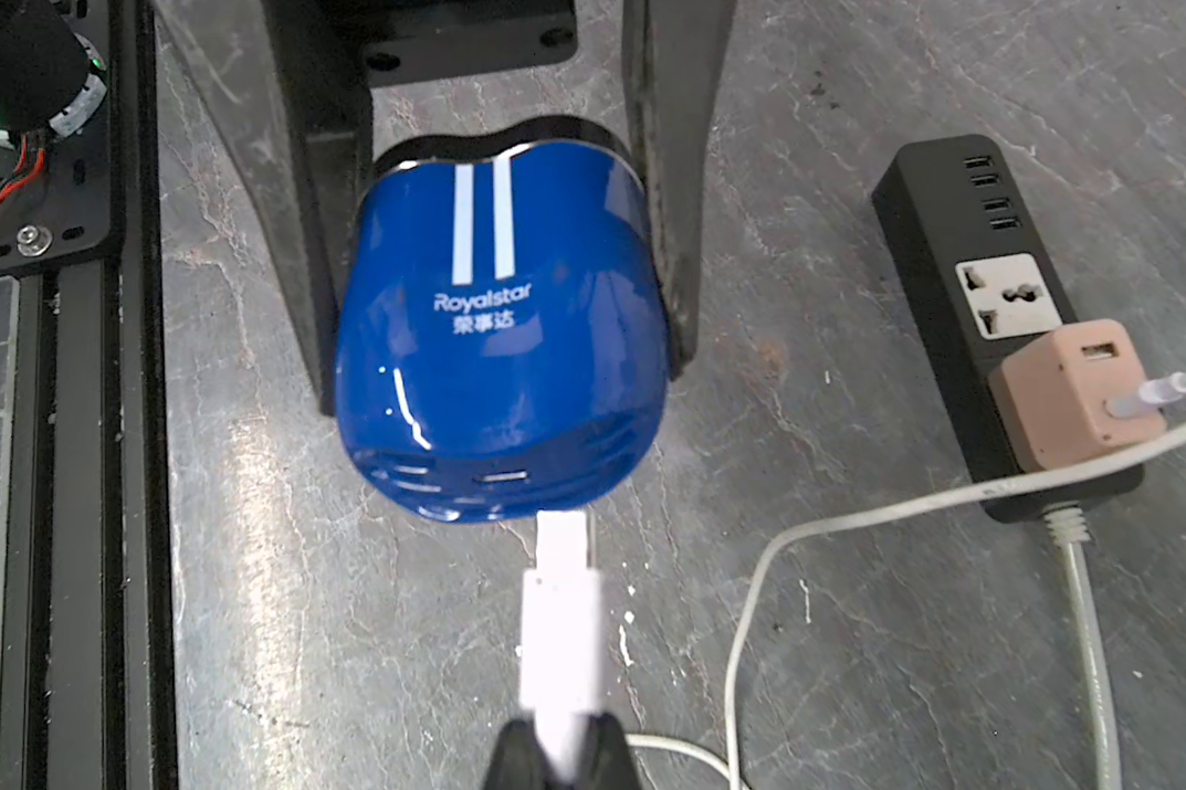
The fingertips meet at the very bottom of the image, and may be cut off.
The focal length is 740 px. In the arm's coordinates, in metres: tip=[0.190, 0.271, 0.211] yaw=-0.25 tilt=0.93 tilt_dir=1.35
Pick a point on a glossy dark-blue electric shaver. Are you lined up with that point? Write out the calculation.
Glossy dark-blue electric shaver: pixel (497, 314)
Spot straight below the gripper: (576, 740)
Gap right in the picture ≈ -0.010 m
Gap up in the picture ≈ 0.054 m
Picture right, in the arm's axes = (cos(yaw), sin(yaw)) = (cos(-0.25), sin(-0.25)) = (0.969, -0.247)
Picture up, in the arm's axes = (-sin(yaw), cos(yaw)) = (0.247, 0.969)
Move = gap right * picture right + gap up * picture up = -0.010 * (0.969, -0.247) + 0.054 * (0.247, 0.969) = (0.004, 0.055) m
New position = tip + move = (0.190, 0.271) + (0.004, 0.055) = (0.194, 0.326) m
Length of the move = sqrt(0.004^2 + 0.055^2) = 0.055 m
Lined up (within 0.02 m)? 0.055 >= 0.02, so no
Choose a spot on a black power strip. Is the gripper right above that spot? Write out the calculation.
Black power strip: pixel (978, 292)
Spot straight below the gripper: (576, 740)
Gap right in the picture ≈ 0.169 m
Gap up in the picture ≈ 0.159 m
Picture right, in the arm's axes = (cos(yaw), sin(yaw)) = (cos(-0.25), sin(-0.25)) = (0.969, -0.247)
Picture up, in the arm's axes = (-sin(yaw), cos(yaw)) = (0.247, 0.969)
Move = gap right * picture right + gap up * picture up = 0.169 * (0.969, -0.247) + 0.159 * (0.247, 0.969) = (0.203, 0.112) m
New position = tip + move = (0.190, 0.271) + (0.203, 0.112) = (0.393, 0.383) m
Length of the move = sqrt(0.203^2 + 0.112^2) = 0.232 m
Lined up (within 0.02 m)? 0.232 >= 0.02, so no
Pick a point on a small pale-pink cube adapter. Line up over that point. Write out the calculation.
Small pale-pink cube adapter: pixel (1067, 386)
Spot straight below the gripper: (576, 740)
Gap right in the picture ≈ 0.166 m
Gap up in the picture ≈ 0.102 m
Picture right, in the arm's axes = (cos(yaw), sin(yaw)) = (cos(-0.25), sin(-0.25)) = (0.969, -0.247)
Picture up, in the arm's axes = (-sin(yaw), cos(yaw)) = (0.247, 0.969)
Move = gap right * picture right + gap up * picture up = 0.166 * (0.969, -0.247) + 0.102 * (0.247, 0.969) = (0.186, 0.058) m
New position = tip + move = (0.190, 0.271) + (0.186, 0.058) = (0.376, 0.329) m
Length of the move = sqrt(0.186^2 + 0.058^2) = 0.195 m
Lined up before moving (within 0.02 m)? 0.195 >= 0.02, so no
